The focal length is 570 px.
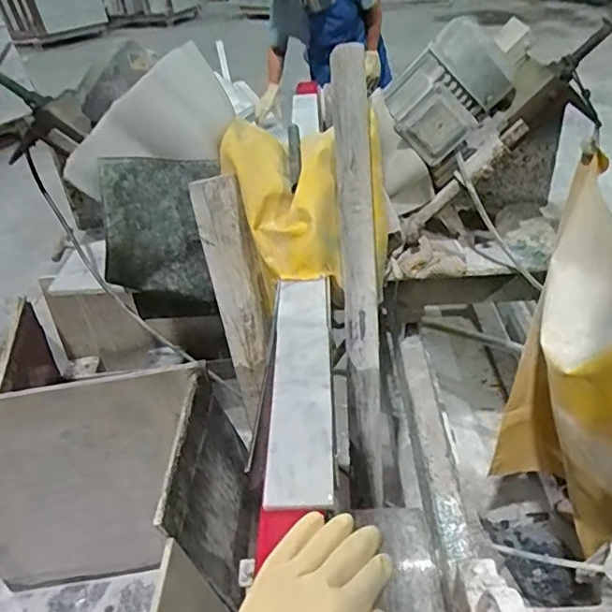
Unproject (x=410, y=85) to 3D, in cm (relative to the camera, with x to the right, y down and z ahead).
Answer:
(17.4, -36.8, 94.4)

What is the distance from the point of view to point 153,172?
3.150 ft

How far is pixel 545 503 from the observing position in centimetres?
143.2

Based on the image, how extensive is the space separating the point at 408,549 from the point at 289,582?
0.135 m

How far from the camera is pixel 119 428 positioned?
1073 millimetres

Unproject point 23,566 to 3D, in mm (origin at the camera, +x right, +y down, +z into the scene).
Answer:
(-622, 575, 1247)

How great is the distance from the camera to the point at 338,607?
494 mm

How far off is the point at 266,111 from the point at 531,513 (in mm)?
1945

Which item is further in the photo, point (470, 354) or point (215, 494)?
point (470, 354)

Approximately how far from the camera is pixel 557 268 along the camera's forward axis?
0.954 meters

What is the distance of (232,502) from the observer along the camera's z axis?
101.7cm

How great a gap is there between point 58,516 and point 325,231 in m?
0.814

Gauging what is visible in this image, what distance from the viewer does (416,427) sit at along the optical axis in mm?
1032

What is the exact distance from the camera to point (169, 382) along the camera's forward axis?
3.341 feet

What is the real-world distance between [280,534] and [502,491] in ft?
3.558

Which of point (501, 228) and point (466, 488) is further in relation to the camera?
point (466, 488)

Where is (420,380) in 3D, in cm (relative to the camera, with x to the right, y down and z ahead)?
(22.4, 14.6, 110.6)

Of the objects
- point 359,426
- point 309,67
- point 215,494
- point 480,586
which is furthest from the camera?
point 309,67

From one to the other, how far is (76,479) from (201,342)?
70.1 cm

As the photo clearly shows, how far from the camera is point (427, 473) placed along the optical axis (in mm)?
970

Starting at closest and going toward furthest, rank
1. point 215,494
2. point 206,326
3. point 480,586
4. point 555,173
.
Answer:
point 480,586
point 215,494
point 555,173
point 206,326

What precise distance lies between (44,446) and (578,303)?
0.995m

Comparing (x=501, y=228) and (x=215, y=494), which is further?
(x=501, y=228)
